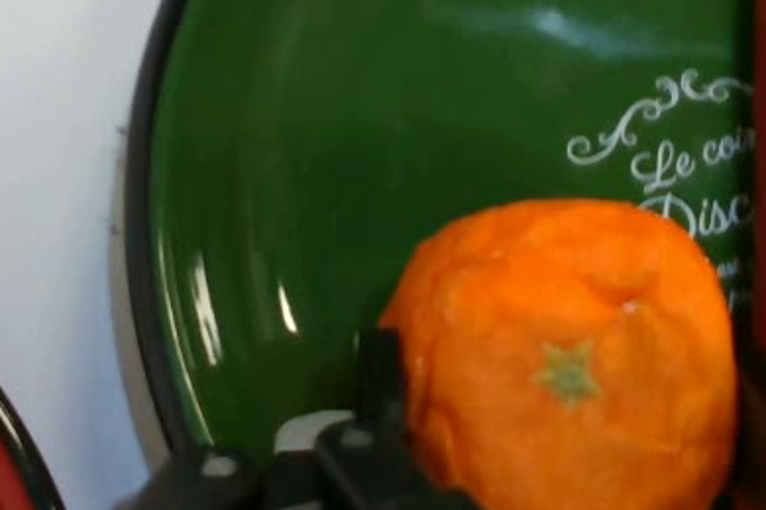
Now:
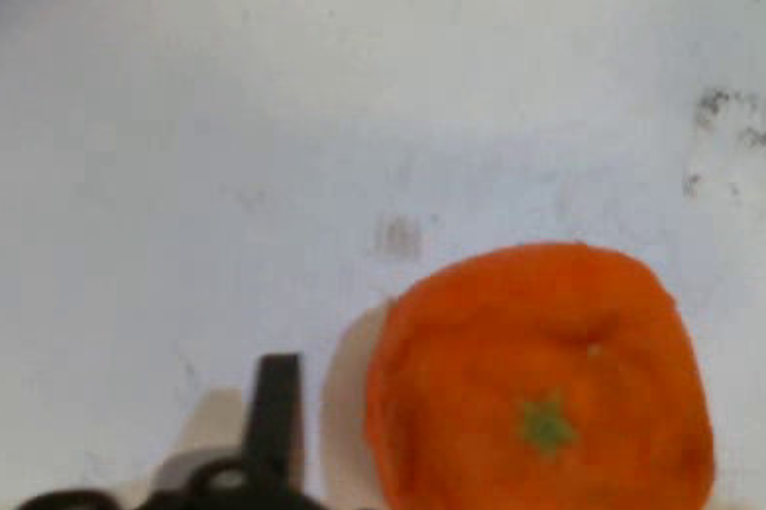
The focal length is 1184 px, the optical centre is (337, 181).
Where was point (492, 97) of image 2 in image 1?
out of view
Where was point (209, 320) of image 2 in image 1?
out of view
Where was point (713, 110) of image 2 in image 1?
out of view
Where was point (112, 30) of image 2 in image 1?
out of view
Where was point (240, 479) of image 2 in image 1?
on the gripper
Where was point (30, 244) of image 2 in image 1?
out of view
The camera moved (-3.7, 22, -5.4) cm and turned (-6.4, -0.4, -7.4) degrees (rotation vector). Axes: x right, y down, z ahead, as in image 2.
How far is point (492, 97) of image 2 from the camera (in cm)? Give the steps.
Match in image 1: out of view, so can't triangulate
Depth ≈ 24.8 cm
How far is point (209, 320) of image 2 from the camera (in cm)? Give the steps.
Match in image 1: out of view, so can't triangulate
Depth ≈ 23.6 cm
